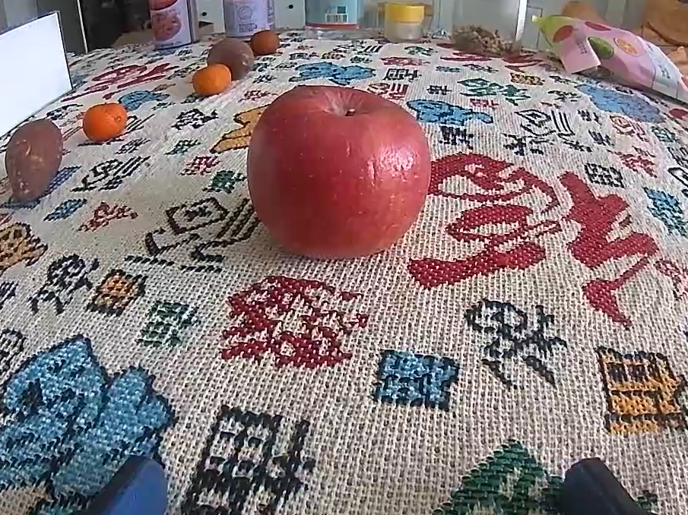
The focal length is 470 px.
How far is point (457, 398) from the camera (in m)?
0.128
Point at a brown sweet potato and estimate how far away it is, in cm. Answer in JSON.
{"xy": [33, 155], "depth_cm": 20.3}
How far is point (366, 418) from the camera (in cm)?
12.3
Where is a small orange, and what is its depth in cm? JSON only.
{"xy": [104, 121], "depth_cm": 25.8}
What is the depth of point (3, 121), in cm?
31.0
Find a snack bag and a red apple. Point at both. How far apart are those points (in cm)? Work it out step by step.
Snack bag: pixel (585, 45), depth ≈ 37.5 cm
Red apple: pixel (337, 162), depth ≈ 13.6 cm
Gap in the image plane ≈ 33.2 cm
Depth gap = 37.5 - 13.6 = 23.9 cm
Straight-line distance = √(gap in the image plane² + depth gap²) = √(33.2² + 23.9²) = 40.9 cm
